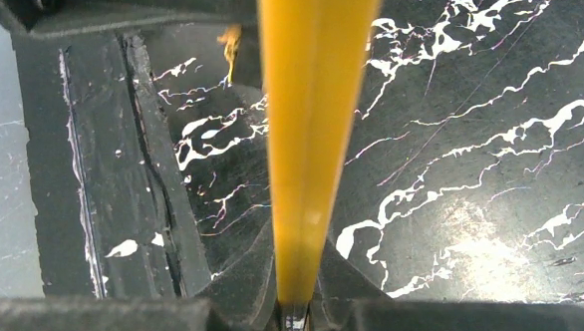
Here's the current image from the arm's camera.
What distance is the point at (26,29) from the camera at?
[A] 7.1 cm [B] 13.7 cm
B
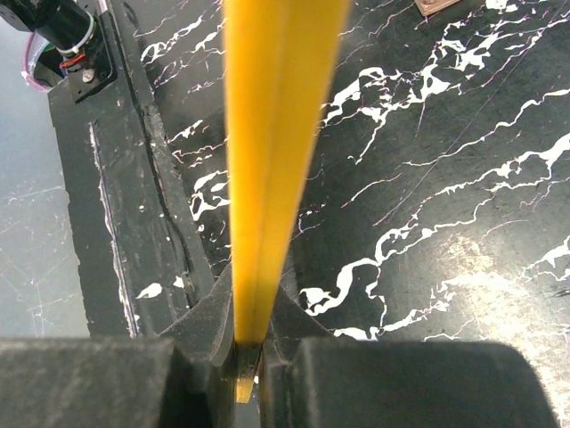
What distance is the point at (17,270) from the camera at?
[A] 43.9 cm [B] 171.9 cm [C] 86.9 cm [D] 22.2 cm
A
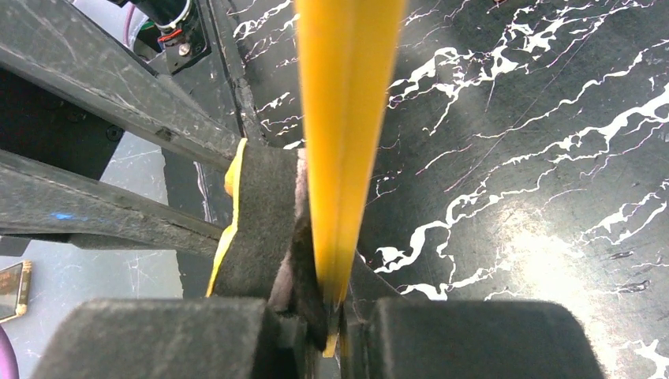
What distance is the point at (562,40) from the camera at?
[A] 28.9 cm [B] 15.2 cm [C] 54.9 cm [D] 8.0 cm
A
